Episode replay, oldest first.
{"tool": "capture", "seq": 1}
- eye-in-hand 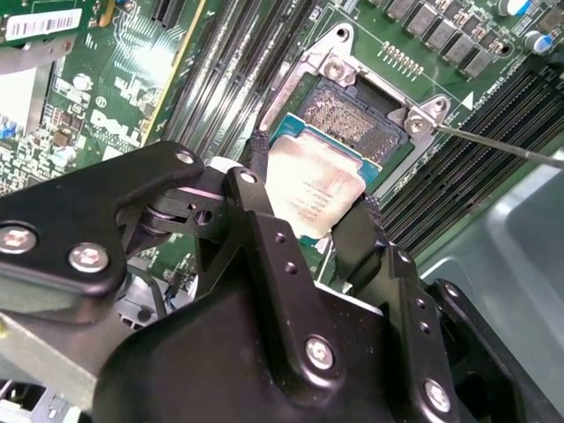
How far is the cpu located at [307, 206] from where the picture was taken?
15.2 cm.
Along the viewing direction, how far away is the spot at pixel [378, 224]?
13.6 cm.
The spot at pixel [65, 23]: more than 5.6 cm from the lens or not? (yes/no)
Yes.
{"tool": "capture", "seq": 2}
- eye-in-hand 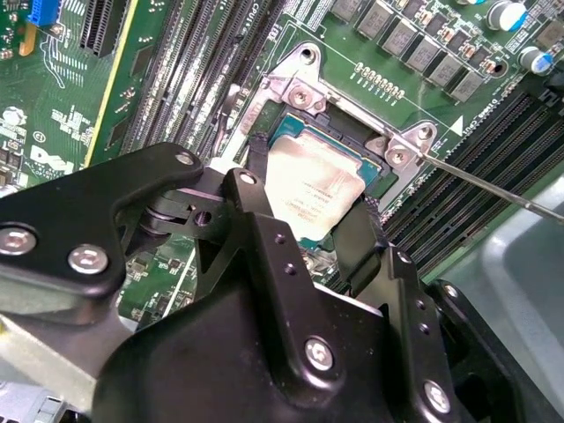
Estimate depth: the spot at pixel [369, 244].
12.9 cm.
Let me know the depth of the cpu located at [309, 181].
14.5 cm.
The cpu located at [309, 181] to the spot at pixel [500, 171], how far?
8.1 cm.
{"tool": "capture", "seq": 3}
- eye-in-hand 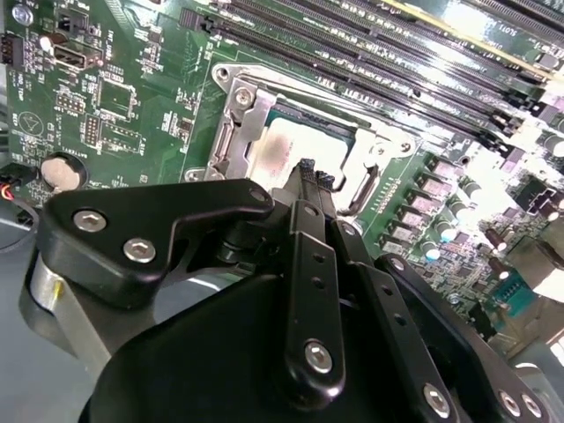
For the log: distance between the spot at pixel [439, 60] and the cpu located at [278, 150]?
8.0 cm.
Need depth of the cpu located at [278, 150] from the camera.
16.8 cm.
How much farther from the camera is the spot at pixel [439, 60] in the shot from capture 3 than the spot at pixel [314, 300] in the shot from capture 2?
7.6 cm.
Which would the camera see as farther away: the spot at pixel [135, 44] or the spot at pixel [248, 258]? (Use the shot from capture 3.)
The spot at pixel [135, 44].
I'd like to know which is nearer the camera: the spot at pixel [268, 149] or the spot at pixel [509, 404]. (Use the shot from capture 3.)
The spot at pixel [509, 404].
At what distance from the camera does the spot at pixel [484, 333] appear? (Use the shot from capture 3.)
21.0 cm.
